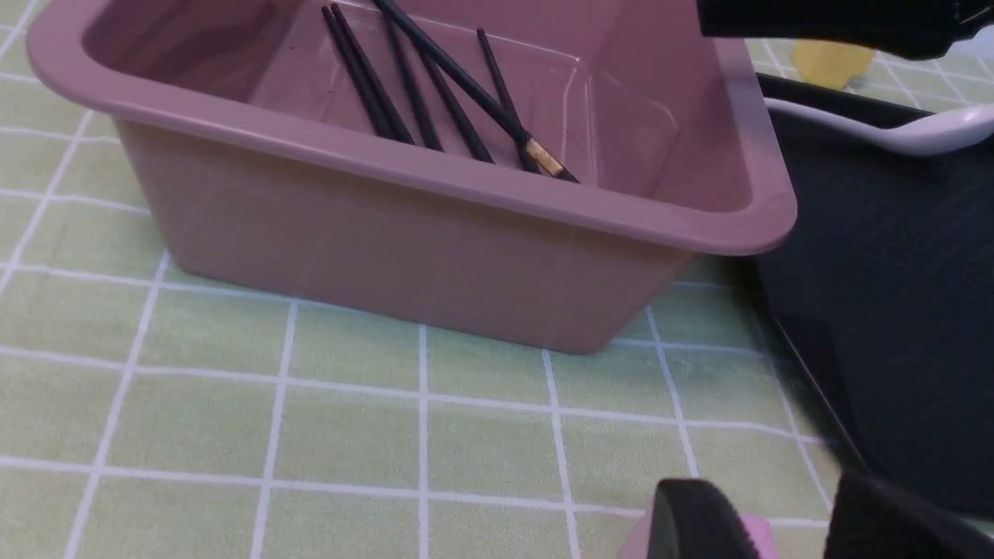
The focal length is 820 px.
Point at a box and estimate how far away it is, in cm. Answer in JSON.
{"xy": [418, 236], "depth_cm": 24.8}
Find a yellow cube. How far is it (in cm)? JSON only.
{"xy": [830, 61], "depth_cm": 50.8}
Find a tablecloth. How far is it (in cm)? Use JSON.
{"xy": [192, 434], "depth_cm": 24.8}
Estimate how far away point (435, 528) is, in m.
0.244
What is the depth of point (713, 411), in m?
0.306
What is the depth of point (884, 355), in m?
0.345
